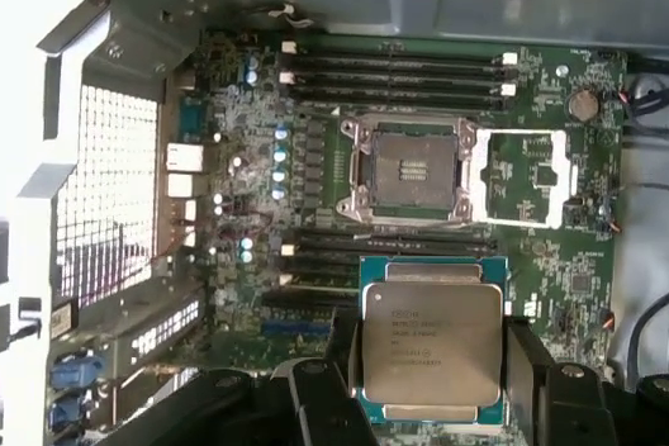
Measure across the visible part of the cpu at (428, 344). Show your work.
Real span ≈ 5.0 cm
Edge pixels: (428, 420), (430, 258)
Span in pixels = √((430 - 428)² + (420 - 258)²) = 162 px
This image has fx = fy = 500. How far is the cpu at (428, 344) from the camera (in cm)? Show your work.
Distance from the camera = focal length × real span / span in pixels = 500 × 5.0 / 162 = 15.4 cm
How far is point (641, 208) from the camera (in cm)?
36.3
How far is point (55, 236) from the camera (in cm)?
21.0
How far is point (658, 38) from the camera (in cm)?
31.8
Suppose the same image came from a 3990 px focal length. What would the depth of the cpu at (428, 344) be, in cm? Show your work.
Distance from the camera = focal length × real span / span in pixels = 3990 × 5.0 / 162 = 123.1 cm
